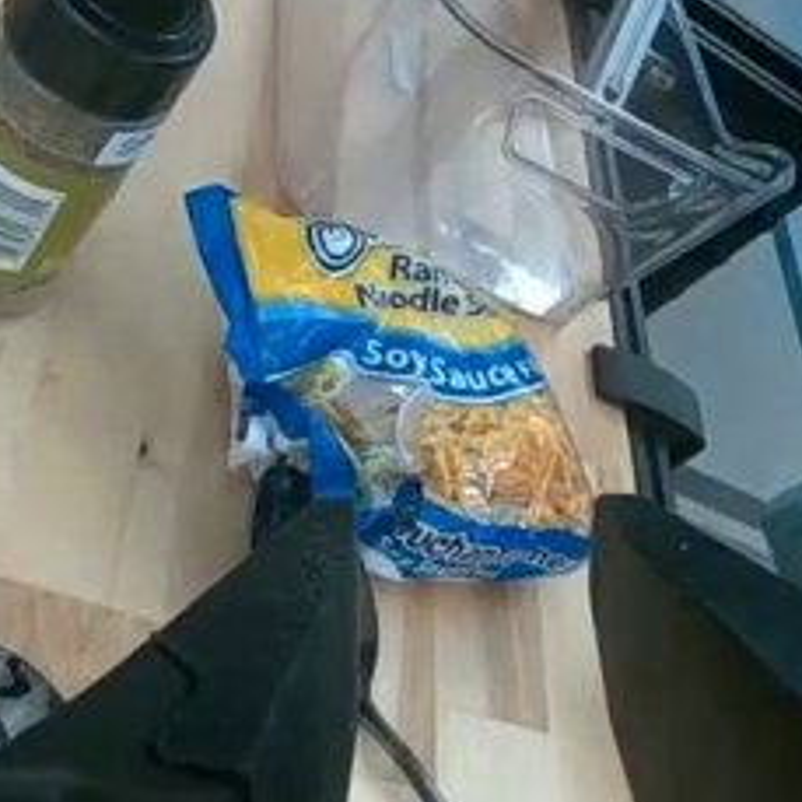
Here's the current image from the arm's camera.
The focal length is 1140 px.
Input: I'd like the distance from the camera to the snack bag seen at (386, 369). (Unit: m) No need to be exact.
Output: The depth is 0.33 m.
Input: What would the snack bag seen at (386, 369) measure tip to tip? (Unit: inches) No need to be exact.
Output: Probably 6 in.
